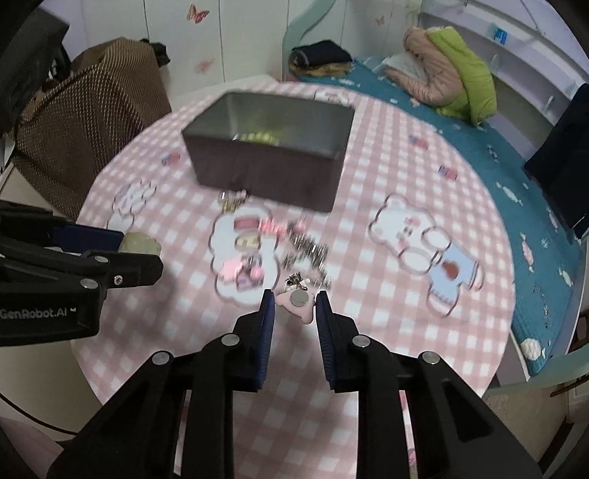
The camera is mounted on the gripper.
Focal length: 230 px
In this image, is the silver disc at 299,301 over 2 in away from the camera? yep
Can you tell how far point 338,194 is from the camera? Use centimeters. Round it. The camera is 22 cm from point 338,194.
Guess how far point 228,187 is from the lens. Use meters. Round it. About 0.21 m.
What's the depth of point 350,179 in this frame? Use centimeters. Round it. The depth is 24 cm.
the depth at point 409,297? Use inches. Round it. It's 7 in away.
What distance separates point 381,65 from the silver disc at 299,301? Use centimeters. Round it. Straight line: 162 cm.
